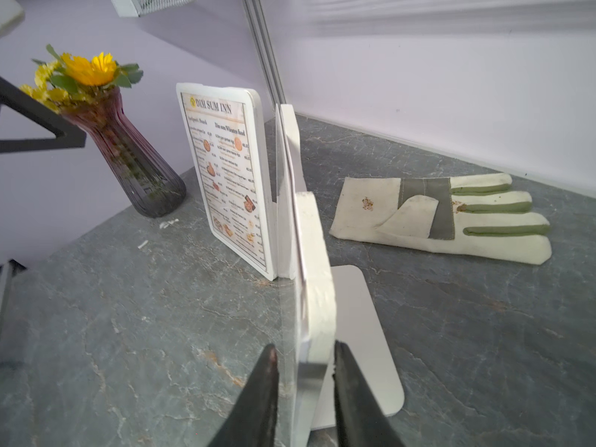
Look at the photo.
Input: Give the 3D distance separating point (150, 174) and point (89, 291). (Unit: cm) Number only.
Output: 20.8
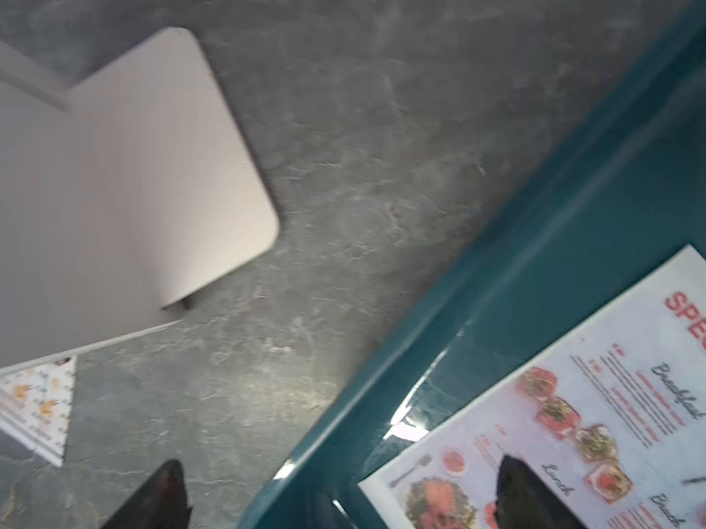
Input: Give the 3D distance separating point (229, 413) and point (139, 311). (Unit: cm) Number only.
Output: 8.8
